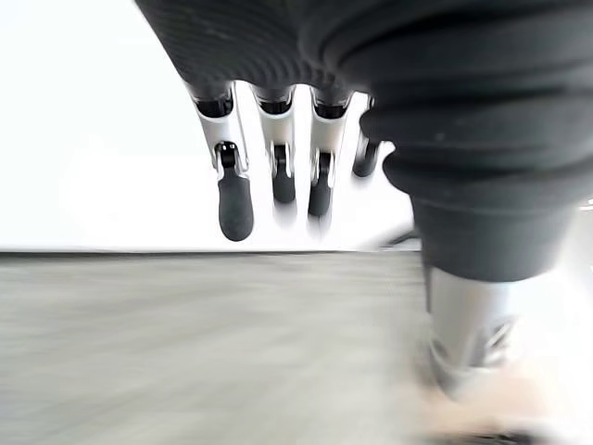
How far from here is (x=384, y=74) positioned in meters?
0.05

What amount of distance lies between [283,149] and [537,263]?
0.444 feet

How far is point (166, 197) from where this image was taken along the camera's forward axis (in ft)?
1.69

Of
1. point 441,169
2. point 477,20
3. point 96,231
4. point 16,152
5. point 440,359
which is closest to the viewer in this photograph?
point 477,20

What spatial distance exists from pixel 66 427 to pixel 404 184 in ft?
2.25

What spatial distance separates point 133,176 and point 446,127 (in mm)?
488

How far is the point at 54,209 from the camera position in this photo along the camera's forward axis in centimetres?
43.8

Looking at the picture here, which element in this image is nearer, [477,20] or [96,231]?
[477,20]

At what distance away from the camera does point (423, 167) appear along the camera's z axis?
64 mm

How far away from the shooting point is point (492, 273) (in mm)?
62

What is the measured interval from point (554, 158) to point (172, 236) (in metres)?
0.68

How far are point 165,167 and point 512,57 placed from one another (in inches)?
19.06

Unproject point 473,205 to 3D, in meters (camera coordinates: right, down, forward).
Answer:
(0.035, -0.007, 0.060)

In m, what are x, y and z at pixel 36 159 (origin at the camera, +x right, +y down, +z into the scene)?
(-0.327, -0.097, 0.350)

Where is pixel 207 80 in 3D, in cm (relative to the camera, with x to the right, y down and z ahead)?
(-2.8, -4.6, 8.3)

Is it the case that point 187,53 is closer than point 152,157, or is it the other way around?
point 187,53

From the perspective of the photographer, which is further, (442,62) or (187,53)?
(187,53)

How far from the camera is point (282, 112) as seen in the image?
0.456 ft

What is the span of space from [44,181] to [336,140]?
431 mm

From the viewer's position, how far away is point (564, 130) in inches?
1.80

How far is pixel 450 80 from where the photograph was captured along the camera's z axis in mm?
47

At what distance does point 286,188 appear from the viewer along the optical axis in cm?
18.8

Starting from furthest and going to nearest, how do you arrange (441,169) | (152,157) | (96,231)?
(96,231)
(152,157)
(441,169)
